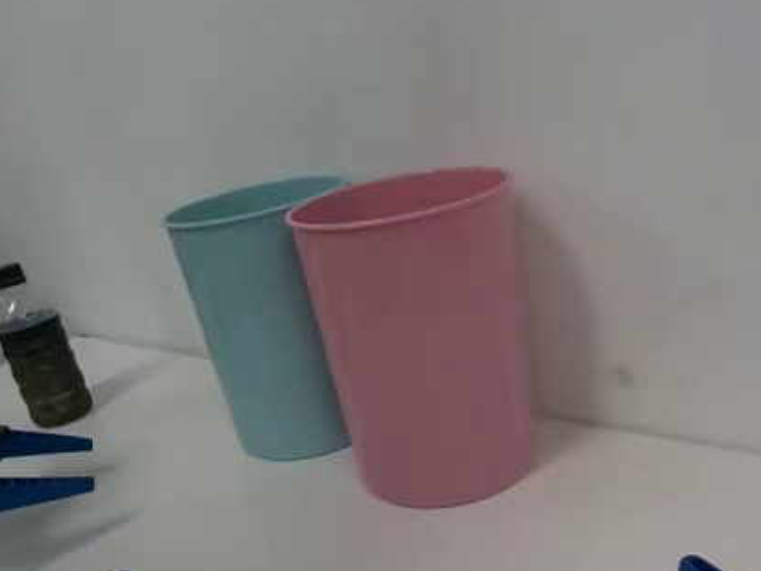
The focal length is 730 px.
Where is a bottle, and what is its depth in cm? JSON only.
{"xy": [43, 355], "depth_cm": 79.9}
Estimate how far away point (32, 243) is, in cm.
106.1
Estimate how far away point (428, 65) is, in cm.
55.9
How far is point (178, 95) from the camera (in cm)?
73.9
